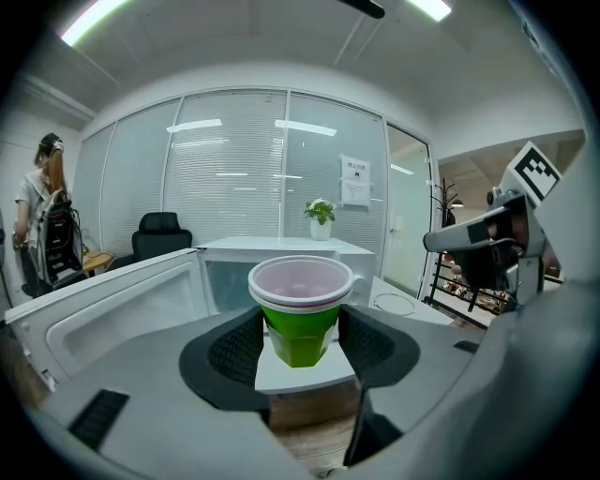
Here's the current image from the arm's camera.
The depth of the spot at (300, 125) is 116 cm.
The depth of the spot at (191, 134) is 96 cm.
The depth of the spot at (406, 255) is 170 cm.
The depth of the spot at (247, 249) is 32 cm.
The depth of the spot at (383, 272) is 155 cm.
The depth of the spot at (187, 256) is 27 cm.
